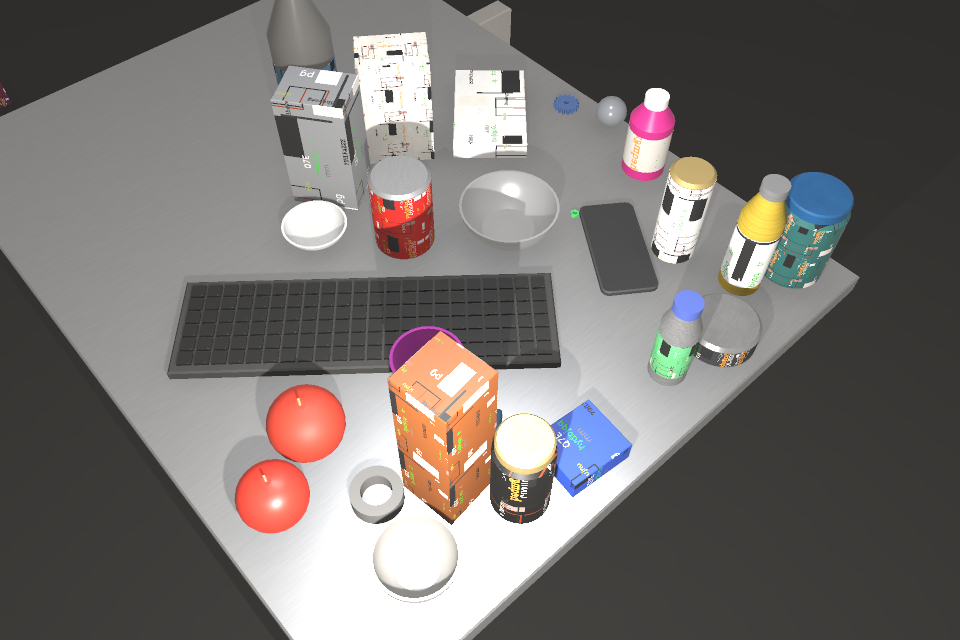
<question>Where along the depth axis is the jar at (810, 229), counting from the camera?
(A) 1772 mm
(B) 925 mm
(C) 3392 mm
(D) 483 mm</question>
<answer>B</answer>
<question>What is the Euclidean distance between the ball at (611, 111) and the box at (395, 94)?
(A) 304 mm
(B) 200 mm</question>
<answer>A</answer>
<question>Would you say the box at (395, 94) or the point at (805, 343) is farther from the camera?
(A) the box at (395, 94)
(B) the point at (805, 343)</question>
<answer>B</answer>
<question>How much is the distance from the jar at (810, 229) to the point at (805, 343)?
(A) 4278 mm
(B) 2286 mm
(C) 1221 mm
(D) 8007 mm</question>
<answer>C</answer>
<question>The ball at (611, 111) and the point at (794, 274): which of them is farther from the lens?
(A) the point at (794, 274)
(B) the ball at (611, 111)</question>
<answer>B</answer>
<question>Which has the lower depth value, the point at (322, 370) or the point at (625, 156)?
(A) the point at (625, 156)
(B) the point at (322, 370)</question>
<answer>B</answer>
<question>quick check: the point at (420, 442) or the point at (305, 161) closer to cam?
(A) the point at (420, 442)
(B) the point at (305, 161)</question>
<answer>A</answer>
